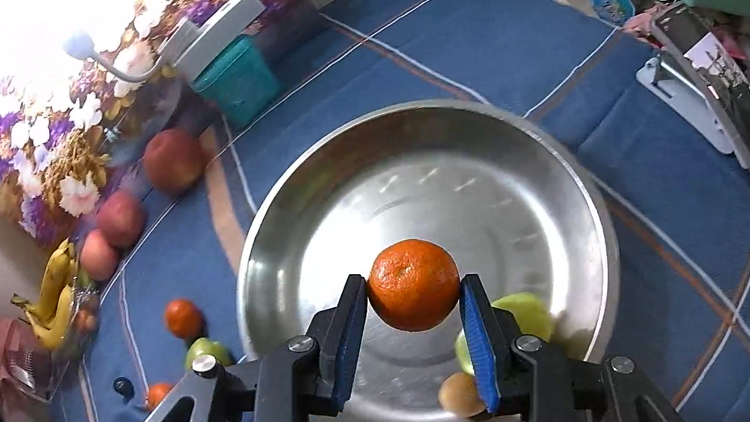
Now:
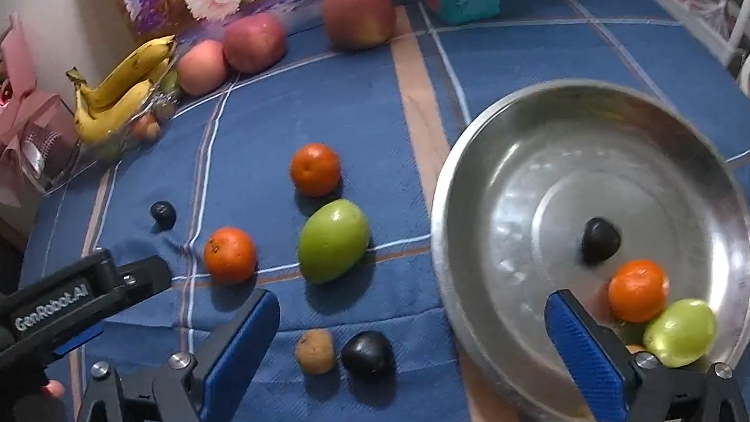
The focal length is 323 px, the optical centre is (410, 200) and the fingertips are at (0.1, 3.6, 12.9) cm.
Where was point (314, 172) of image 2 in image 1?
[179, 323]
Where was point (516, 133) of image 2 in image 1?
[293, 218]
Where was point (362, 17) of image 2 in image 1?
[171, 166]
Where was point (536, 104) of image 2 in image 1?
[299, 181]
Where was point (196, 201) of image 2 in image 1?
[138, 369]
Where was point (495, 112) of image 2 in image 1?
[263, 215]
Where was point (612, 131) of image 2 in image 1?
[387, 159]
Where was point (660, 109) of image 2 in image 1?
[421, 110]
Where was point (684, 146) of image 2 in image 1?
[466, 129]
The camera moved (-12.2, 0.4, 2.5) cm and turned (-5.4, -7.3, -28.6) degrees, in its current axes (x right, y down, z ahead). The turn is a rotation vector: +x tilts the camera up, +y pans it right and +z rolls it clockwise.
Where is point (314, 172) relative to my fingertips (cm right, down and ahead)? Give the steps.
Match in image 1: (179, 323)
Lens distortion: too large to triangulate
Depth by eye ~ 20.9 cm
Right of the camera ~ -6.4 cm
Down from the camera ~ -1.9 cm
Offset = (right, down, depth) - fingertips = (-6.4, -1.9, 20.9) - (0.1, 3.6, 12.9) = (-6.5, -5.5, 8.0) cm
Between the fingers? no
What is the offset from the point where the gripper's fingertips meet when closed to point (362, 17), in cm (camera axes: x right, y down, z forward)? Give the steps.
Match in image 1: (171, 166)
Lens distortion: too large to triangulate
Depth by eye ~ 27.3 cm
Right of the camera ~ -4.6 cm
Down from the camera ~ -17.7 cm
Offset = (right, down, depth) - fingertips = (-4.6, -17.7, 27.3) - (0.1, 3.6, 12.9) = (-4.7, -21.3, 14.4) cm
Between the fingers? no
